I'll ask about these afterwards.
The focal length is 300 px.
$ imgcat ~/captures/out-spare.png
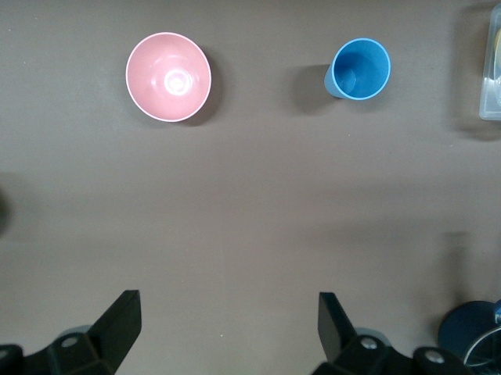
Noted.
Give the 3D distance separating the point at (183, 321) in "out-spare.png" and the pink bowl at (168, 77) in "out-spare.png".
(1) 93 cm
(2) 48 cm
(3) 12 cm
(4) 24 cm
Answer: 2
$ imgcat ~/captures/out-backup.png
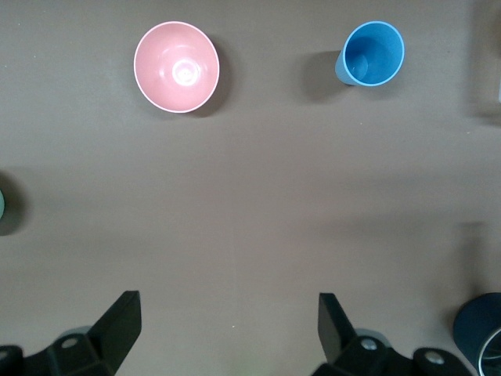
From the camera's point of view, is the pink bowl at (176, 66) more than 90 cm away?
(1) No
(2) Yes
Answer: 1
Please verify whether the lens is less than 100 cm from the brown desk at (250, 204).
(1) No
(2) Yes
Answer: 2
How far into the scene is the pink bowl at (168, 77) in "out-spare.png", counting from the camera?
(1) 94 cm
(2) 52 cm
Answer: 2
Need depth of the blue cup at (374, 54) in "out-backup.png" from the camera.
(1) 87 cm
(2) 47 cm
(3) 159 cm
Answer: 2
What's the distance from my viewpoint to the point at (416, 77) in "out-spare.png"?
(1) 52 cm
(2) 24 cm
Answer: 1
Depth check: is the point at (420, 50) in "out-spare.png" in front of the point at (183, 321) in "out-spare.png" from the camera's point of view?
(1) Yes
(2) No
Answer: 1
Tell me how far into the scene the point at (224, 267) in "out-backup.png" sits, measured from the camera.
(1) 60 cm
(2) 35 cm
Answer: 1
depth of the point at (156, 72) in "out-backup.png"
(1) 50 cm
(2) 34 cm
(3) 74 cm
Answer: 1
